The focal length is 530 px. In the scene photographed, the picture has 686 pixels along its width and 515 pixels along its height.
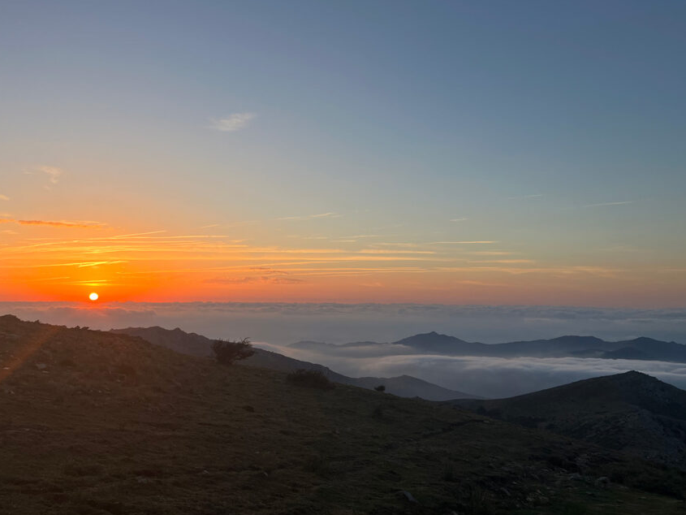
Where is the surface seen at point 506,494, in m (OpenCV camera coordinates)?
(7.64, 11.06, 25.09)

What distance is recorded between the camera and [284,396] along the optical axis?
40.1m

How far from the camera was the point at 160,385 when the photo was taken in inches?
1331

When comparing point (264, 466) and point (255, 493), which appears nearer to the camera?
point (255, 493)

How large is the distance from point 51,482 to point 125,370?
19.7 m

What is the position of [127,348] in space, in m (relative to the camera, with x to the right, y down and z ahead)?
(-16.53, 7.02, 40.30)

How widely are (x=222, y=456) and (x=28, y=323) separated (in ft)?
95.5

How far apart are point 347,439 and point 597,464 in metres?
19.9

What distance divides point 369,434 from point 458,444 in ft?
20.2

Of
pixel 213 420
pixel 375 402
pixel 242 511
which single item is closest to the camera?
pixel 242 511

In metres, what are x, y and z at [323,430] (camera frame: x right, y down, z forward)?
(-1.16, 10.22, 31.36)

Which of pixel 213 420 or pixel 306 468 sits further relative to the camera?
pixel 213 420

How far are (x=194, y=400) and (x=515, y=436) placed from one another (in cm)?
2443

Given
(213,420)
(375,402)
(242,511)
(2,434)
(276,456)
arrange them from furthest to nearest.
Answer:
(375,402), (213,420), (276,456), (2,434), (242,511)

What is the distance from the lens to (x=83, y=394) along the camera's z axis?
2758 centimetres

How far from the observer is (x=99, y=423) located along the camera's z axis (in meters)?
23.7

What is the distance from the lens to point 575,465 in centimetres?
3579

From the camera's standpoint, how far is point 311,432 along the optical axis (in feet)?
99.4

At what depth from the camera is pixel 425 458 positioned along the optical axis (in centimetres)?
2885

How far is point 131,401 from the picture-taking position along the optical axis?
28.8 metres

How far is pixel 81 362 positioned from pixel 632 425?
72.6m

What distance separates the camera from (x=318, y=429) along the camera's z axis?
31633 mm

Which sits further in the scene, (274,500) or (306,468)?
(306,468)
